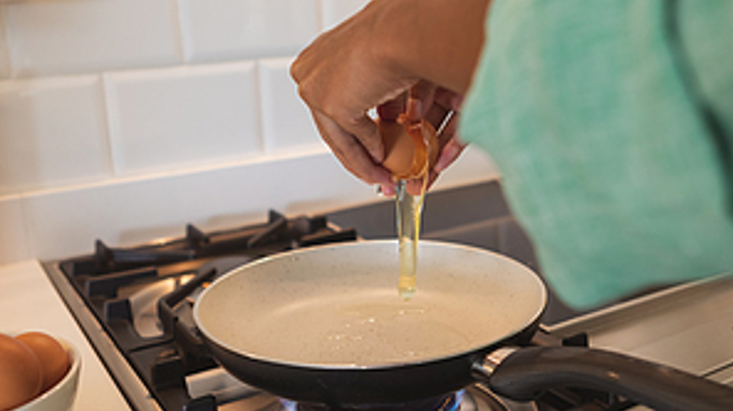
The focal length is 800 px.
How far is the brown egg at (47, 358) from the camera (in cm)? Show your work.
Opposite edges: (23, 332), (49, 389)
Real size ≈ 4.1 cm
Apparent size = sqrt((49 - 23)^2 + (389 - 332)^2) = 63 px
Depth = focal length * real size / apparent size = 800 * 4.1 / 63 = 52.1 cm
